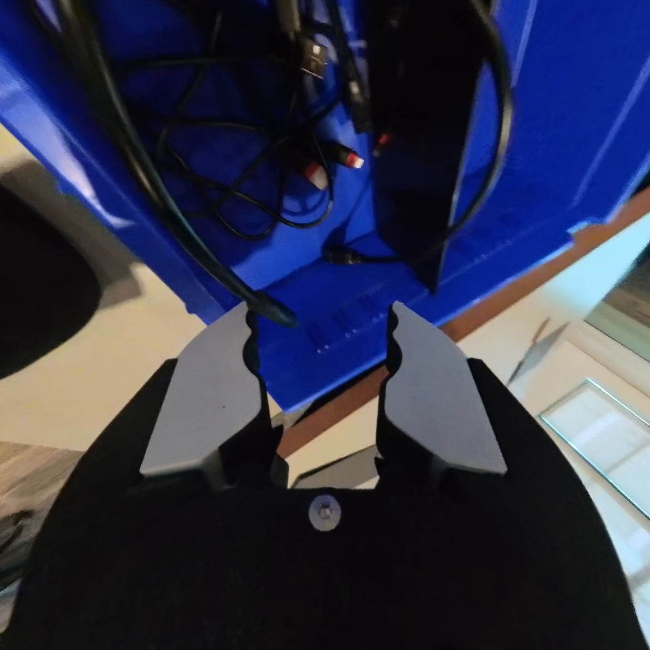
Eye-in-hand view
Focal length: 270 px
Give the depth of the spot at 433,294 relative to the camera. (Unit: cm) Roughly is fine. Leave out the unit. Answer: 20
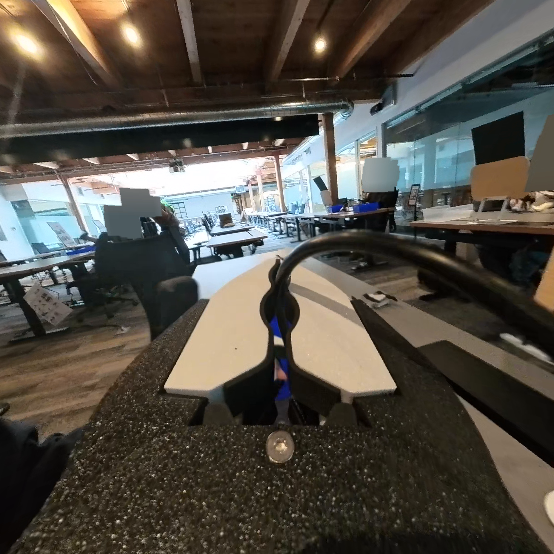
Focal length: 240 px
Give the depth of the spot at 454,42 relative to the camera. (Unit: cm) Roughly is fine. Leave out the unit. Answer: 358
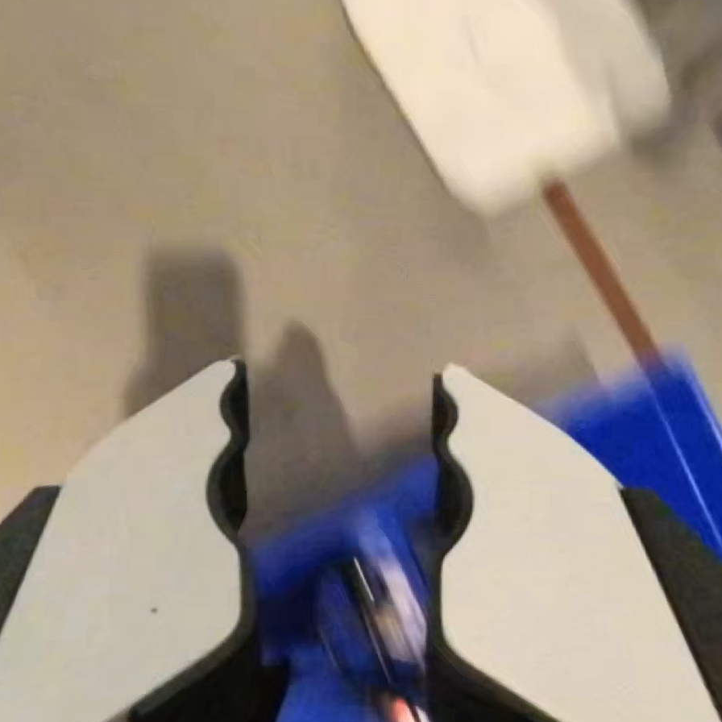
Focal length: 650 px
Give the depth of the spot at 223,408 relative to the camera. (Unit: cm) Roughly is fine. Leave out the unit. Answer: 11
